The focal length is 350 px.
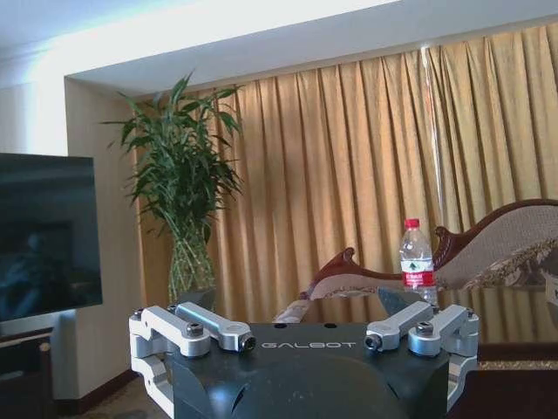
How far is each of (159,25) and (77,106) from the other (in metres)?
0.839

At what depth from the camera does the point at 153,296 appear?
295.0 centimetres

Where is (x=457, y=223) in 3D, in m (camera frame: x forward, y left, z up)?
(2.514, -1.301, -0.076)

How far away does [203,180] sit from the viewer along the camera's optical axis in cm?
214.8

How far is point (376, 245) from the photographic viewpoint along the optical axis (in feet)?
8.537

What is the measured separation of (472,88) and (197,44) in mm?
2021

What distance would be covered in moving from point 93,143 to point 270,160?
134.9 centimetres

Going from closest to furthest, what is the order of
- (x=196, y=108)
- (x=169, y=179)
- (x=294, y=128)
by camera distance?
(x=169, y=179)
(x=196, y=108)
(x=294, y=128)

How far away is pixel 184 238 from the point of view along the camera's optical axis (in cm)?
217.0

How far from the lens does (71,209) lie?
2.079 metres

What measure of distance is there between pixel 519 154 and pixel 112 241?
3.105 meters

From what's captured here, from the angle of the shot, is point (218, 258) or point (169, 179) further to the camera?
point (218, 258)

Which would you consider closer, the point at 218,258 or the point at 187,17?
the point at 187,17

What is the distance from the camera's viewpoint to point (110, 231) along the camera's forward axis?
8.650 feet

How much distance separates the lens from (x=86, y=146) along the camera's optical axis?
2.493 m

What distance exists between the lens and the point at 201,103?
224.4cm

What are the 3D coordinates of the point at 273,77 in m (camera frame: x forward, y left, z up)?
(2.850, 0.057, 1.132)

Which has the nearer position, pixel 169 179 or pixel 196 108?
pixel 169 179

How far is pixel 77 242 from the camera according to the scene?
2077 mm

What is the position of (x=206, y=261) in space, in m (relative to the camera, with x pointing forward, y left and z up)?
(2.215, 0.477, -0.308)

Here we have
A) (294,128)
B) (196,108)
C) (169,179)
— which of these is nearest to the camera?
(169,179)

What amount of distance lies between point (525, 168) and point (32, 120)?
11.550 feet

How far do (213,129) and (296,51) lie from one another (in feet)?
3.196
